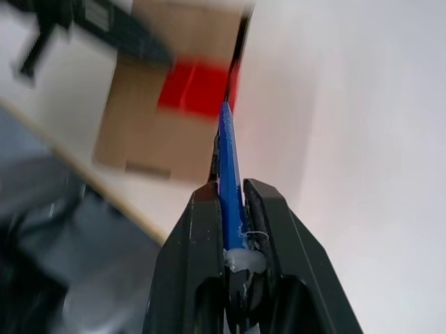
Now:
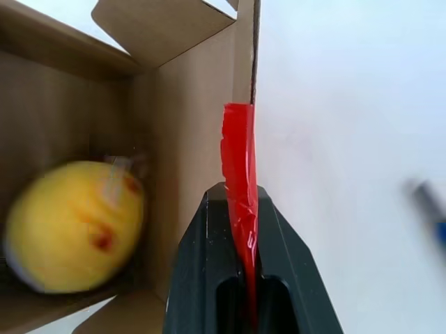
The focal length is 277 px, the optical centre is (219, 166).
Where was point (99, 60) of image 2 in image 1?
out of view
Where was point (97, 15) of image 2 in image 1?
out of view
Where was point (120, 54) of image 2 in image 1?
out of view
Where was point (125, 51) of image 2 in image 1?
out of view
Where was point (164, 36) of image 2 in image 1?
out of view
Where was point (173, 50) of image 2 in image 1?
out of view
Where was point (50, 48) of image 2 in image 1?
out of view
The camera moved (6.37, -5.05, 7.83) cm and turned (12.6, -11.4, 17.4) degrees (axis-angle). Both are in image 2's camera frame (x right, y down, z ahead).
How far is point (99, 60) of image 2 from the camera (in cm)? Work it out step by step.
Same point in image 1: out of view, so can't triangulate
Depth ≈ 15.6 cm
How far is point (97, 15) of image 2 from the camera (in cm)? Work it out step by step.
Same point in image 1: out of view, so can't triangulate
Depth ≈ 13.5 cm
